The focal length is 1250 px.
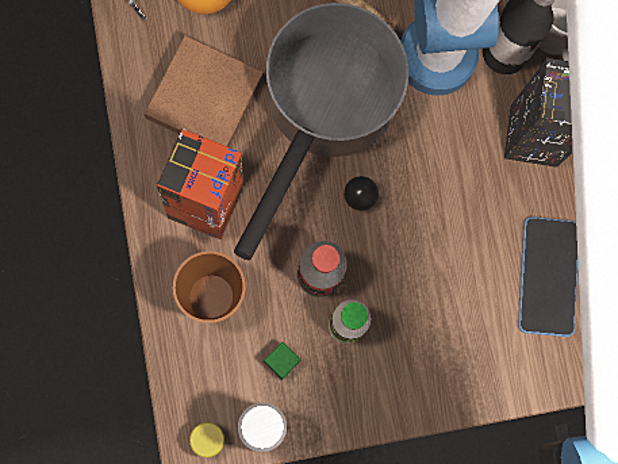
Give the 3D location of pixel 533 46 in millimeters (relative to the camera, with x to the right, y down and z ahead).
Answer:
(269, -222, 1483)

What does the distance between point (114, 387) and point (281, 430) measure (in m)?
1.02

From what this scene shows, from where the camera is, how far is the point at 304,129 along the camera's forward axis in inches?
57.82

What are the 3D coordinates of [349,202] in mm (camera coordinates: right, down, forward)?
(49, -36, 1521)

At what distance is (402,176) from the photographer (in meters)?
1.56

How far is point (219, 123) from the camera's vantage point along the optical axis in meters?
1.53

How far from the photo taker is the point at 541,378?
1526mm

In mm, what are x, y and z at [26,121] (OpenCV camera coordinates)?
(-536, -211, 2406)

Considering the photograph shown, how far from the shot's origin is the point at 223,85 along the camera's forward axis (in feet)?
5.06

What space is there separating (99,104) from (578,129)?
1.64m

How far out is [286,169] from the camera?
57.00 inches

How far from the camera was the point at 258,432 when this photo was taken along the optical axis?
1367 millimetres

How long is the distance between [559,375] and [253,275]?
0.39m

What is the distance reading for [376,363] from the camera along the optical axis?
4.986 feet

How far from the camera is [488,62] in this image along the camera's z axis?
158.1 centimetres
